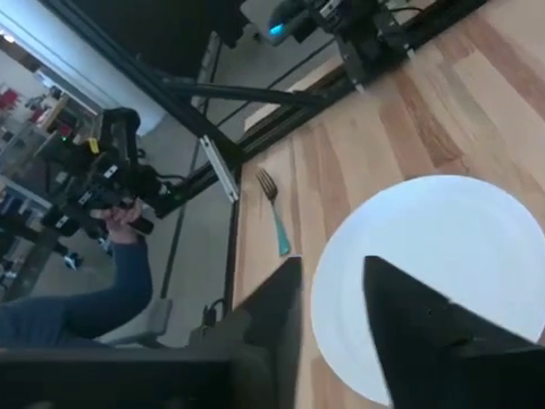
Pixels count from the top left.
Prompt: What is the forward (approach-axis) distance from the jaw tips to the plate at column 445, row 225? Answer in mm.
Response: 298

Prompt: How far do I need to slide sideways to line up with the plate? Answer in mm.
Response: right 159

